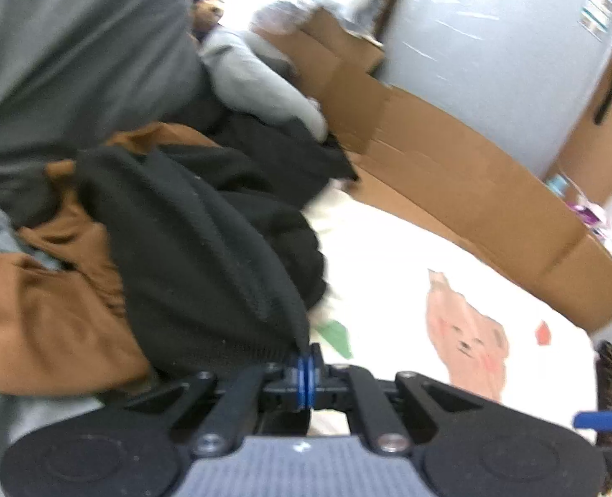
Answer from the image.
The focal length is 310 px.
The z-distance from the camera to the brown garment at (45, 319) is 17 centimeters.
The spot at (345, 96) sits 60 centimeters from the camera.
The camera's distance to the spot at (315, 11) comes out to 47 centimeters.
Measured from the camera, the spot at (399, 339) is 39 centimeters away.
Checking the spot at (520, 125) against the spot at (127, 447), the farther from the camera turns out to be the spot at (520, 125).
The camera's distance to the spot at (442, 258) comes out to 51 centimeters.
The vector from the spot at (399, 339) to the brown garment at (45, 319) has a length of 39 centimeters.
